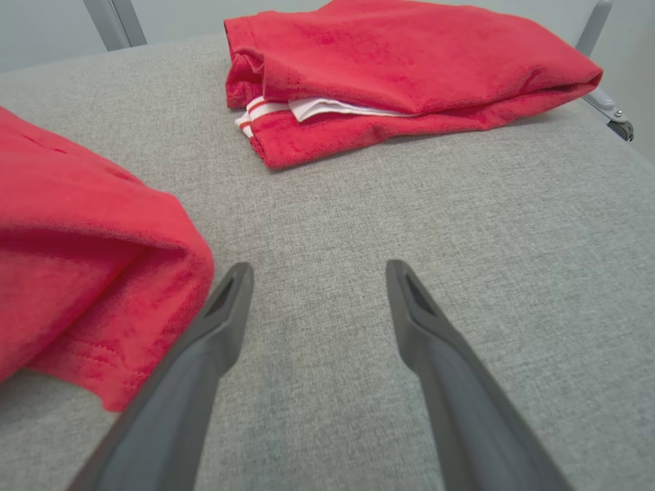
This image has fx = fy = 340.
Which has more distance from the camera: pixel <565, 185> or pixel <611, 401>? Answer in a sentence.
Of pixel <611, 401> and pixel <565, 185>, the more remote from the camera is pixel <565, 185>.
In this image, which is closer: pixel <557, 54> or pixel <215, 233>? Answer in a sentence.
Comparing pixel <557, 54> with pixel <215, 233>, the nearer to the camera is pixel <215, 233>.
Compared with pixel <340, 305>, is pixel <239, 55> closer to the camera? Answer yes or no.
No
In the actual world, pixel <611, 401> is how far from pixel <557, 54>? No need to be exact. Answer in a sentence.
The distance separating pixel <611, 401> and pixel <557, 54> is roughly 186 millimetres.
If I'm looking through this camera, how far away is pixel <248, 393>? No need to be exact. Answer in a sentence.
Seen from the camera, pixel <248, 393> lies at a depth of 114 millimetres.
